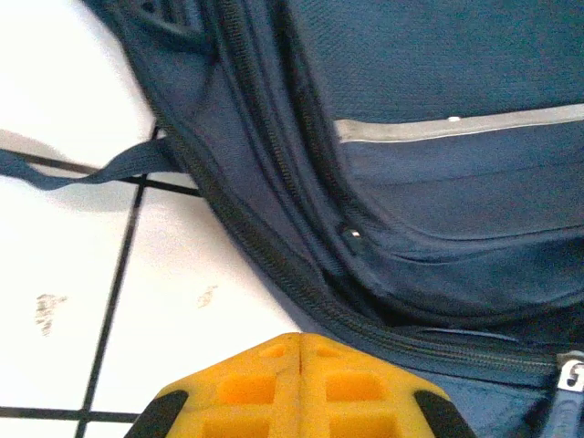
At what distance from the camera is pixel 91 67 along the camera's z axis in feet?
0.57

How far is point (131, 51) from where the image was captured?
0.17 metres

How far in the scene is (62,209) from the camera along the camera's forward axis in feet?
0.51

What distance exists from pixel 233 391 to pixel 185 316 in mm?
95

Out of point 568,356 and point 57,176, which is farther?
point 57,176

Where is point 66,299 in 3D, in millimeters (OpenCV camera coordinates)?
(-93, 33, 149)

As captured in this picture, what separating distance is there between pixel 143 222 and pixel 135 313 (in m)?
0.04

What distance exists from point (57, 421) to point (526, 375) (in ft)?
0.57

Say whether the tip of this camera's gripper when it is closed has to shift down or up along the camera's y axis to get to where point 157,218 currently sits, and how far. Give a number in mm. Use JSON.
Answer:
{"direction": "up", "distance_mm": 35}

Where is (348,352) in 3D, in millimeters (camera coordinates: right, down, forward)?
(13, 29, 79)

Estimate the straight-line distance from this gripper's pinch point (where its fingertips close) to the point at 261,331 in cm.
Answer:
7.8

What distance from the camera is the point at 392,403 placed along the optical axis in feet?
0.20

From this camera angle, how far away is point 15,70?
0.16 metres

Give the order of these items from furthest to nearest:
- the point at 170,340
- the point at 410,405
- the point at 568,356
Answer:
the point at 170,340 → the point at 568,356 → the point at 410,405

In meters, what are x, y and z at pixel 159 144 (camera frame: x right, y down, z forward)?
(-0.061, -0.036, 0.168)

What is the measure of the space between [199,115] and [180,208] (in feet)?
0.14

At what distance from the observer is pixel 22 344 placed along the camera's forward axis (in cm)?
14.1

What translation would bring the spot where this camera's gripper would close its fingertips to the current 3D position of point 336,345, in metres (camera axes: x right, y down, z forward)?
(0.009, -0.005, -0.010)

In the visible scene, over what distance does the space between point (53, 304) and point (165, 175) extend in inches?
2.84

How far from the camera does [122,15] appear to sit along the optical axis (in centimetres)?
17.4

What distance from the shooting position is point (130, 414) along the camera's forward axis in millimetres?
145

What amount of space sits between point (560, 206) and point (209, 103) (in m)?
0.16

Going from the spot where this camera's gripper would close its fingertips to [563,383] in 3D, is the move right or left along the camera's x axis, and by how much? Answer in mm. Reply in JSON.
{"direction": "right", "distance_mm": 90}

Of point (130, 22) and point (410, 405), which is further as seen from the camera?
point (130, 22)

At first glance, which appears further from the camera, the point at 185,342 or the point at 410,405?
the point at 185,342

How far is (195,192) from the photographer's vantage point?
17.5 cm

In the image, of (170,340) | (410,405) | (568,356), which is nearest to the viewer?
(410,405)
